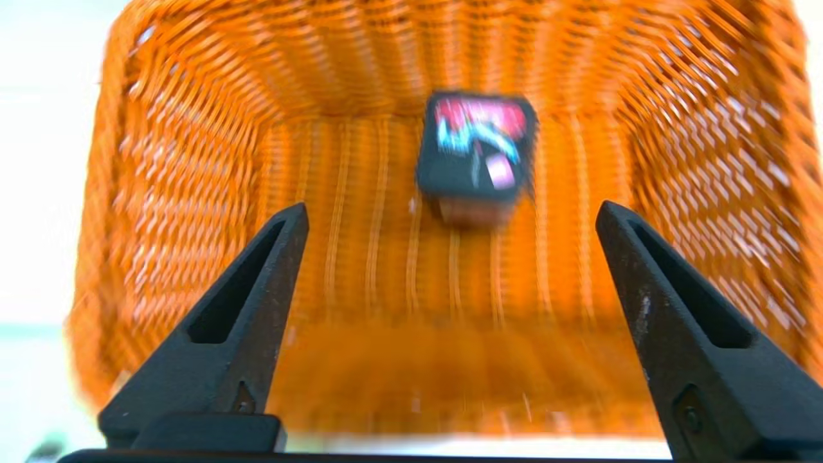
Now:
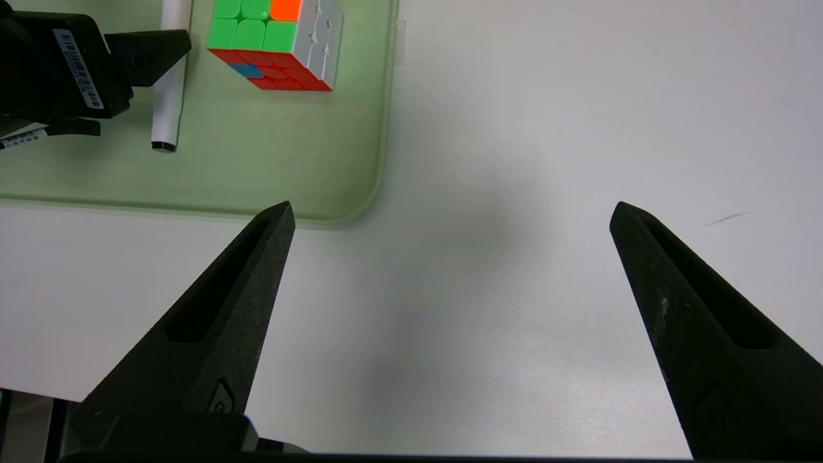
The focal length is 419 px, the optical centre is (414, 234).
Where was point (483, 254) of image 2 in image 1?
out of view
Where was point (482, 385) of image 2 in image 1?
out of view
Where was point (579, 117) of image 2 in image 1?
out of view
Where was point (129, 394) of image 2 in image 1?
on the gripper
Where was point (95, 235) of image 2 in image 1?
out of view
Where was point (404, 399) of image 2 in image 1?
out of view
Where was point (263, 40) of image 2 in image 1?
out of view
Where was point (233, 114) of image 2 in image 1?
out of view
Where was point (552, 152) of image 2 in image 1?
out of view
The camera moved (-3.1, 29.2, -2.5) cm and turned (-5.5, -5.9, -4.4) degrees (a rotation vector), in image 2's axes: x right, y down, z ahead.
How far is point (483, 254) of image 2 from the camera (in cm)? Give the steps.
In image 1: out of view, so can't triangulate
Depth ~ 25.3 cm
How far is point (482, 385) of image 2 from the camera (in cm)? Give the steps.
In image 1: out of view, so can't triangulate
Depth ~ 24.6 cm
